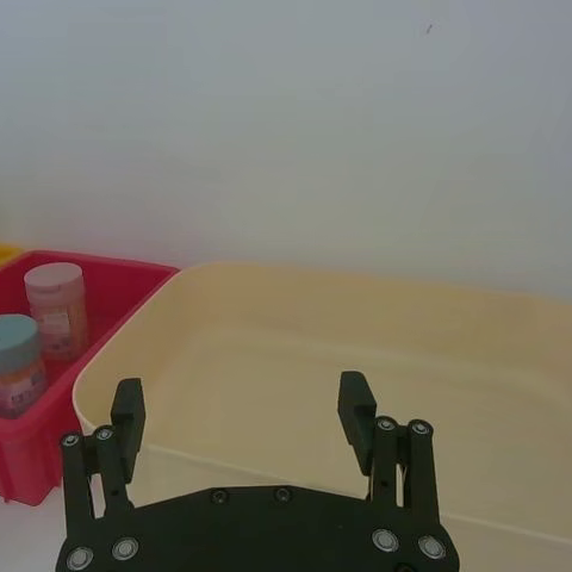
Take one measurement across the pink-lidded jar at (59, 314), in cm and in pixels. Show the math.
True size ≈ 9.0 cm
Edges: (51, 263), (67, 361)
Apparent size = √((67 - 51)² + (361 - 263)²) = 99 px
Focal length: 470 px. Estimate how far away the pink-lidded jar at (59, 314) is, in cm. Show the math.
Distance = focal length · true size / apparent size = 470 · 9.0 / 99 = 42.7 cm
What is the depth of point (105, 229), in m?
0.503
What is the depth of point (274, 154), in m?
0.419
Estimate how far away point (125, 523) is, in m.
0.106
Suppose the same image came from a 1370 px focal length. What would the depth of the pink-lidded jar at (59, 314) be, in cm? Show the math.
Distance = focal length · true size / apparent size = 1370 · 9.0 / 99 = 124.5 cm
